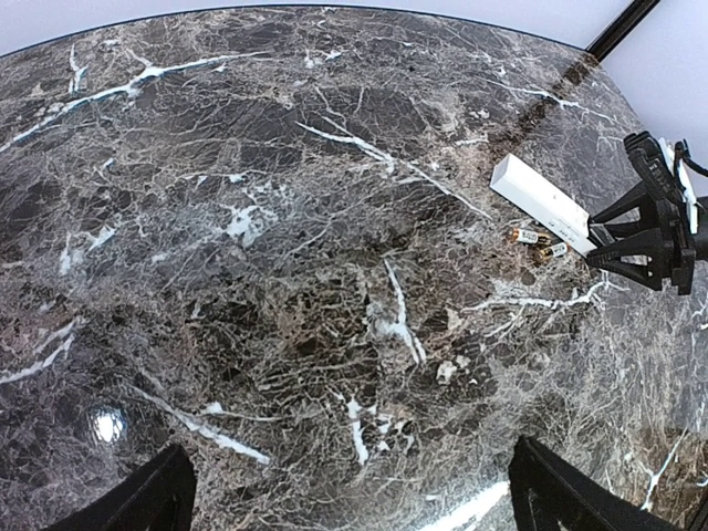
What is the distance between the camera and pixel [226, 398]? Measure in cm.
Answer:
19.3 cm.
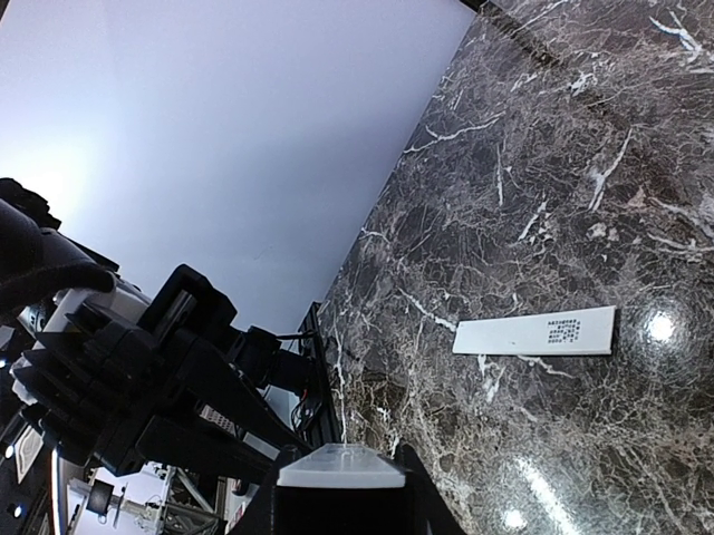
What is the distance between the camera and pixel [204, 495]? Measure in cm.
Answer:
307.1 cm.
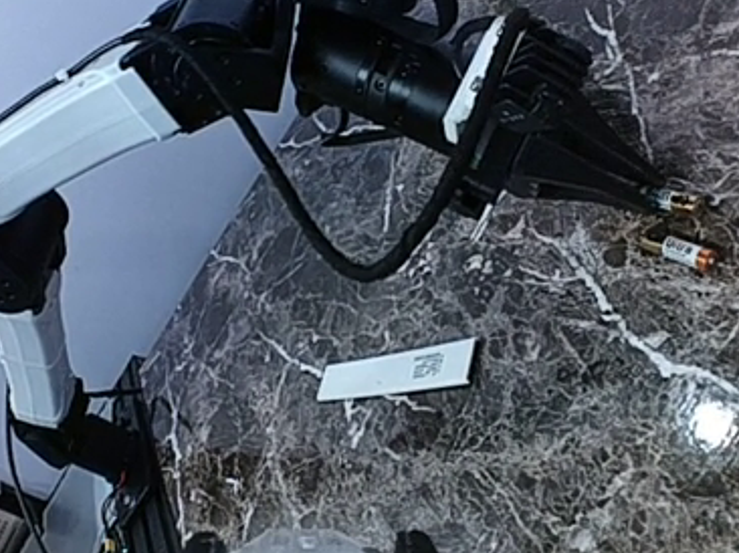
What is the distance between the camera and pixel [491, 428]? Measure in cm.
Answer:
35.8 cm.
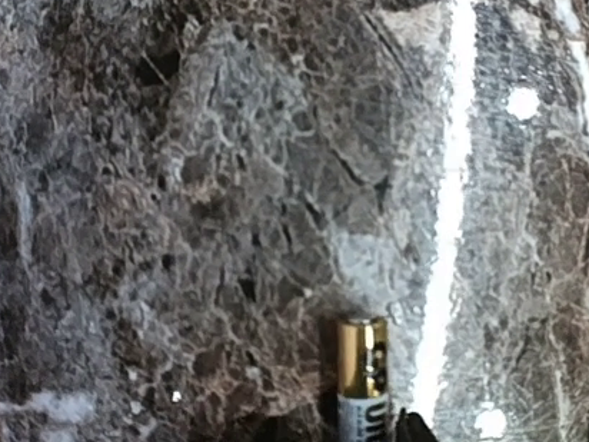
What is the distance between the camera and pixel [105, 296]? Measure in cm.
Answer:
9.7 cm.
